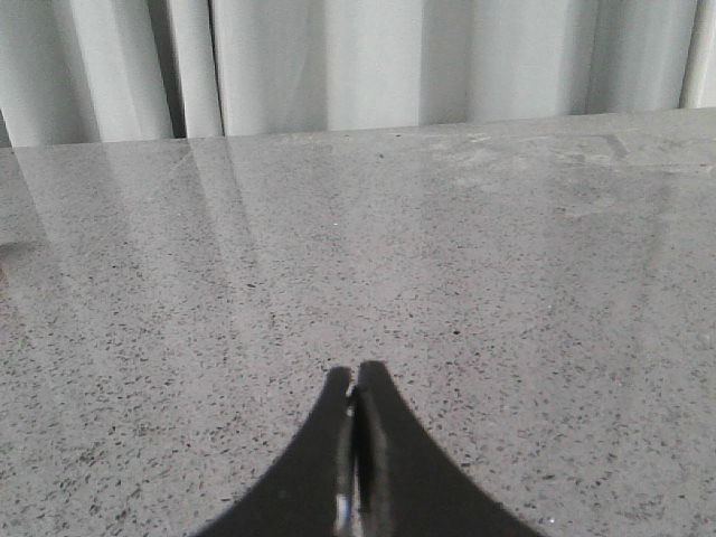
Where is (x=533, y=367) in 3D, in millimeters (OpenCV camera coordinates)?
(79, 50, 245)

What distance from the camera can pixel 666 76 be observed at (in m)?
0.626

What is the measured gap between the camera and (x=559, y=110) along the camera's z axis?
641 millimetres

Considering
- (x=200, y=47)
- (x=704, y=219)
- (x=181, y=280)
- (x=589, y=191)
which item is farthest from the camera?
(x=200, y=47)

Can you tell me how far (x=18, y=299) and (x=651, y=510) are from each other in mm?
335

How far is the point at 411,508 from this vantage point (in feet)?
0.214

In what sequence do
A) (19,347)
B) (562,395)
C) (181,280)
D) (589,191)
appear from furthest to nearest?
(589,191), (181,280), (19,347), (562,395)

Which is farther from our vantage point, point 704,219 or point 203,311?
point 704,219

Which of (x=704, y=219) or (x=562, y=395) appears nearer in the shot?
(x=562, y=395)

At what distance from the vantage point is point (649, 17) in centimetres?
60.0

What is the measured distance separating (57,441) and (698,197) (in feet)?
1.407

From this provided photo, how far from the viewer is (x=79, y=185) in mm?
516

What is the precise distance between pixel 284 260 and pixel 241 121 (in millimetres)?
343

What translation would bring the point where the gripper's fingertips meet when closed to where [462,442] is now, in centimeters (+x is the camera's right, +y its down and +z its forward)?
(3.8, 3.9, 9.2)

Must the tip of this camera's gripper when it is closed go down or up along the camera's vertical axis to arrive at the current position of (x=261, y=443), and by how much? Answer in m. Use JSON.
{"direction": "down", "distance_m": 0.041}

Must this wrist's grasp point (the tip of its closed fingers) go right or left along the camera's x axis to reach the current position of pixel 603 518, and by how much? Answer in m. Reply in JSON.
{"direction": "right", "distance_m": 0.076}

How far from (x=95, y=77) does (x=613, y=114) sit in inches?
23.29

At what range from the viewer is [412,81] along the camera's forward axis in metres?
0.625

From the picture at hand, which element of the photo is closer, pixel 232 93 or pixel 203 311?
pixel 203 311

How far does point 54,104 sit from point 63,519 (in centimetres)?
60.4

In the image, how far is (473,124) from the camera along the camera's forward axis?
63.7cm

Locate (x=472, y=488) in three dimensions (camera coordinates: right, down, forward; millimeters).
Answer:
(15, 29, 70)

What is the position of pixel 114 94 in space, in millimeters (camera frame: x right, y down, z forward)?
(-273, -183, 633)

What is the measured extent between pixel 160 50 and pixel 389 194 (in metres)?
0.356

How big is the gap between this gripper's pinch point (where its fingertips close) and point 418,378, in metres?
0.130

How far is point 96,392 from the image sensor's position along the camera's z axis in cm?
24.8

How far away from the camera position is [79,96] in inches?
26.10
